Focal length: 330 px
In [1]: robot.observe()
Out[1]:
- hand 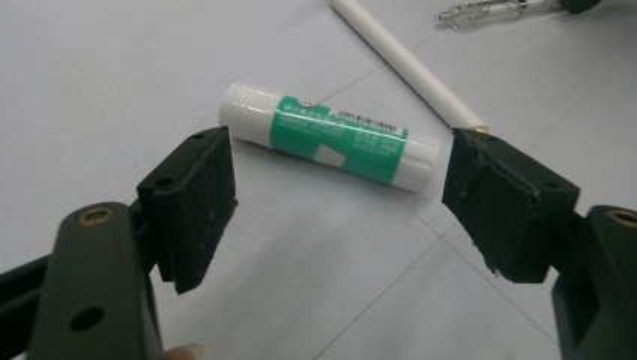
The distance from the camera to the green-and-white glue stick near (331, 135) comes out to 13.7 centimeters.
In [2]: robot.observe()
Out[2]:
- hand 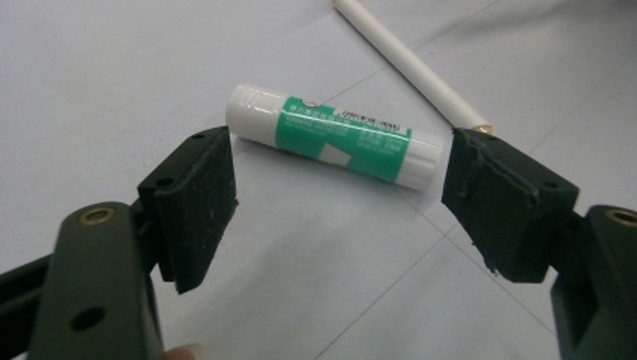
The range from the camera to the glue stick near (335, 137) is 13.9 centimeters.
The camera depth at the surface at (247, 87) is 15.1 centimeters.
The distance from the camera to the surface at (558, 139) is 16.9 centimeters.
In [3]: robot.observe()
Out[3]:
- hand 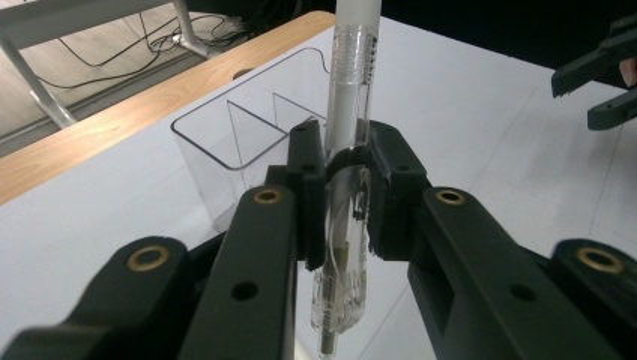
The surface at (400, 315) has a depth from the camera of 21.6 centimeters.
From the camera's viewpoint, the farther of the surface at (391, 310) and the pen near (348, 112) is the surface at (391, 310).
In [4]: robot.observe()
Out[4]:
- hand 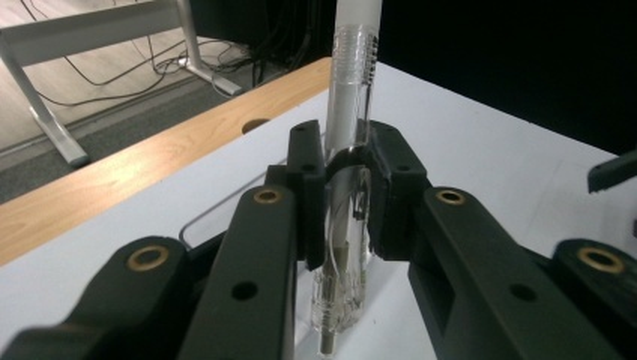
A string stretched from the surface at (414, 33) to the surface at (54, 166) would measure 138.0 centimeters.
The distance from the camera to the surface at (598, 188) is 26.2 centimeters.
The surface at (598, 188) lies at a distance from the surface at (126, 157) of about 46.5 centimeters.
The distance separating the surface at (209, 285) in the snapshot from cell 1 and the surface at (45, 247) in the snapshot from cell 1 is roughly 7.0 centimeters.
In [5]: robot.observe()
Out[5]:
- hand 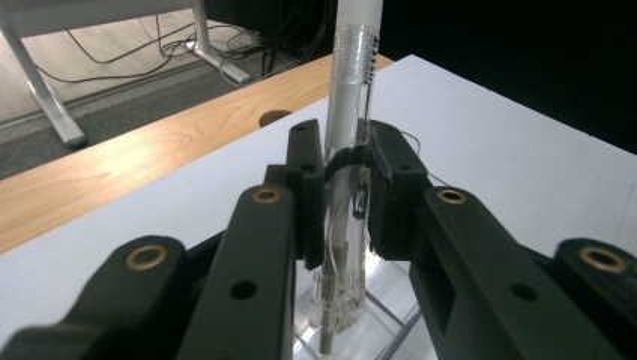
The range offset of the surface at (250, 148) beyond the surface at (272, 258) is 24.3 centimeters.
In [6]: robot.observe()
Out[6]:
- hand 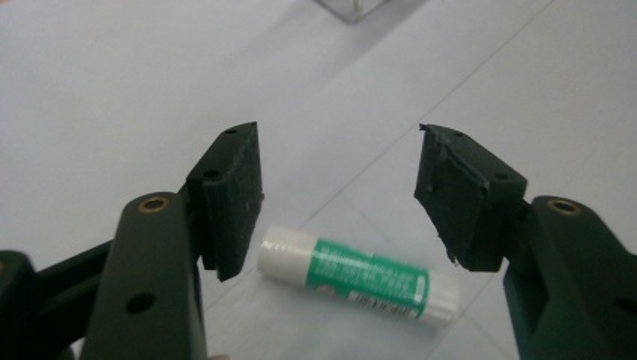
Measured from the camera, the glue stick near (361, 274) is 15.6 centimeters away.
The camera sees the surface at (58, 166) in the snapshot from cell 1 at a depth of 15.1 centimeters.
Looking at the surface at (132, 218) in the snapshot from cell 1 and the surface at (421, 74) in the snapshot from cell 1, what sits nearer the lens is the surface at (132, 218) in the snapshot from cell 1.
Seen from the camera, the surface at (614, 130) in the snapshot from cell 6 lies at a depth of 21.4 centimeters.
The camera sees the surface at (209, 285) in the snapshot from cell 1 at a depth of 12.5 centimeters.
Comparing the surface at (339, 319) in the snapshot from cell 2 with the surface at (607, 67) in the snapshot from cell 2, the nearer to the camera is the surface at (339, 319) in the snapshot from cell 2.
